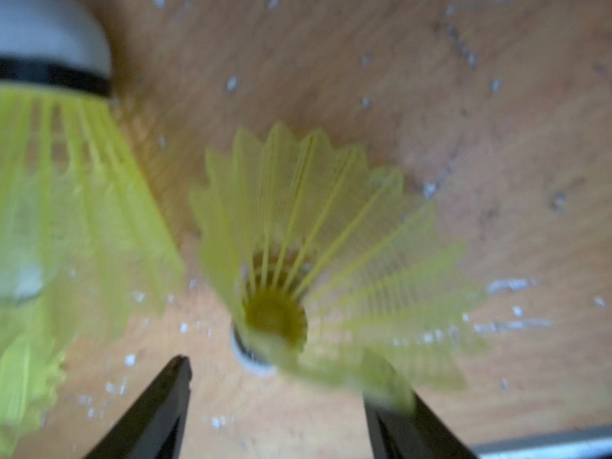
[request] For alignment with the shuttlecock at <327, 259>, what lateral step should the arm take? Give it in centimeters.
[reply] right: 2.0
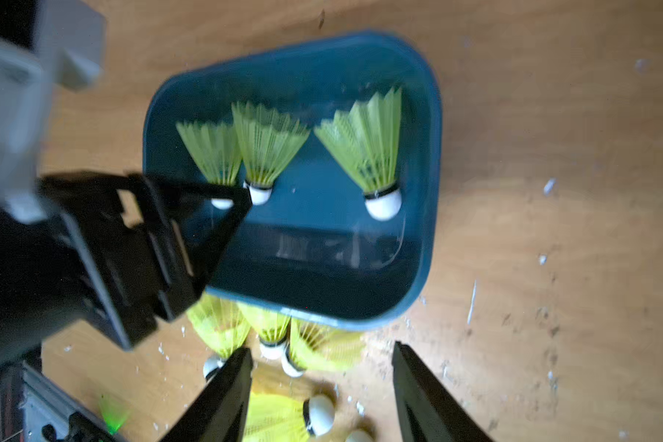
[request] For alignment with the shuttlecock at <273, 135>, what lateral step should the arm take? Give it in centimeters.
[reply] left: 3.3
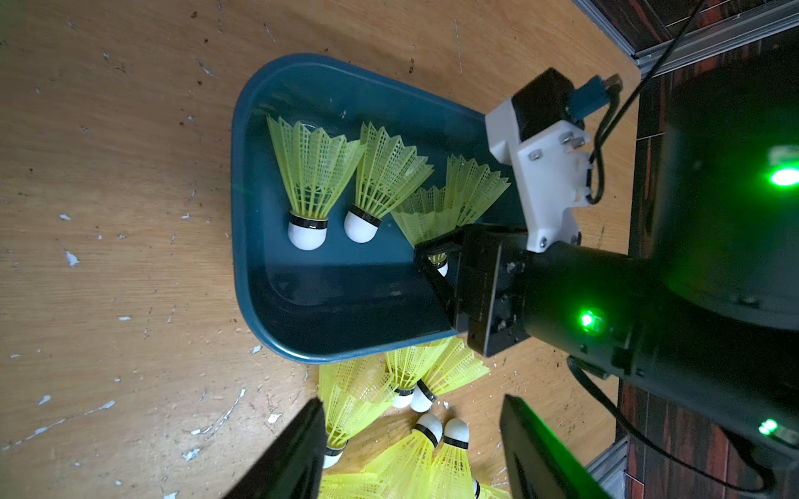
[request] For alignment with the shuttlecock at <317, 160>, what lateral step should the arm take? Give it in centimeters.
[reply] left: 5.5
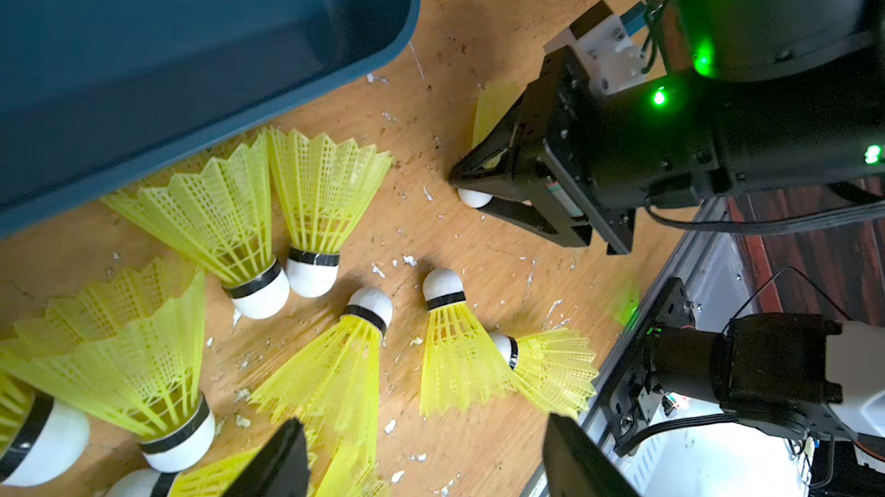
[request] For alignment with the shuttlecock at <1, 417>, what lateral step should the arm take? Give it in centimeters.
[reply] left: 13.9
